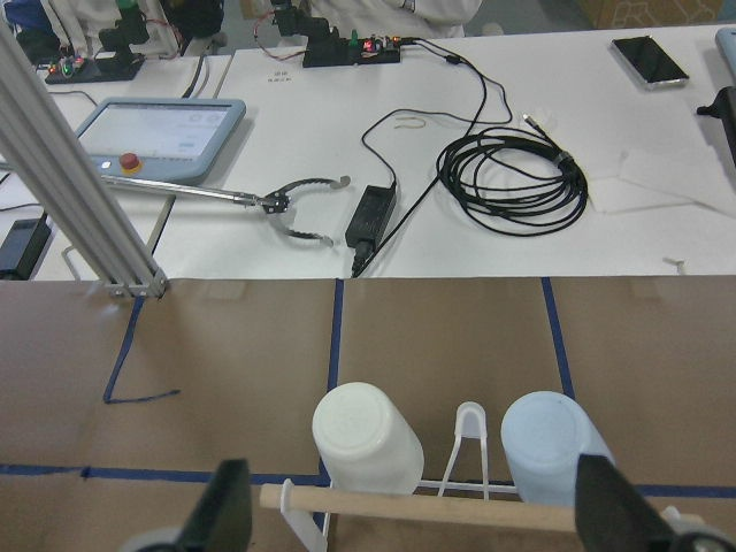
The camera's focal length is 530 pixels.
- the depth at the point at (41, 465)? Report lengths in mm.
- It's 528 millimeters away.
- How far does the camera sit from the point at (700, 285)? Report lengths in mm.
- Looks like 588 millimeters.
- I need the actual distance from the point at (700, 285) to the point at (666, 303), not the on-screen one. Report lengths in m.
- They're about 0.048 meters apart.
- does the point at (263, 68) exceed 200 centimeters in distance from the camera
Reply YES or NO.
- NO
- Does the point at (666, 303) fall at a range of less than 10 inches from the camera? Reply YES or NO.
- NO
